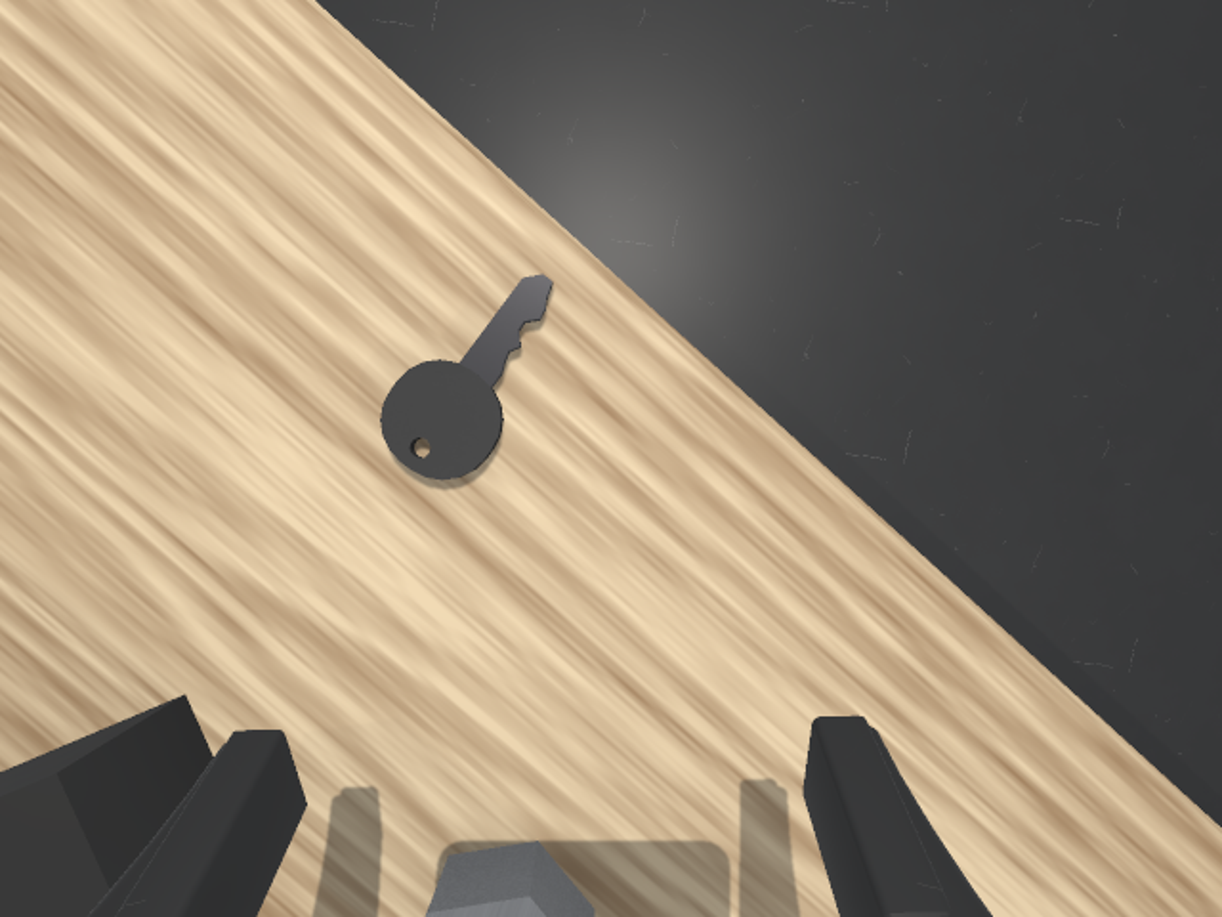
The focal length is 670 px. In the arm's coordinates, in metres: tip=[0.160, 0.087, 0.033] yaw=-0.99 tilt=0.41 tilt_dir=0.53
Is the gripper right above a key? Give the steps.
Key: at (461, 394)
Where the gripper would land: (567, 659)
Offset right in the image ≈ -0.019 m
Offset up in the image ≈ 0.055 m
Image right, in the arm's axes = (cos(yaw), sin(yaw)) = (cos(-0.99), sin(-0.99)) = (0.549, -0.836)
Image up, in the arm's axes = (-sin(yaw), cos(yaw)) = (0.836, 0.549)
Move = offset right × image right + offset up × image up = -0.019 × (0.549, -0.836) + 0.055 × (0.836, 0.549) = (0.036, 0.046) m
New position = tip + move = (0.160, 0.087) + (0.036, 0.046) = (0.196, 0.133) m
Length of the move = √(0.036² + 0.046²) = 0.058 m
Lined up (within 0.02 m)? 0.058 ≥ 0.02, so no
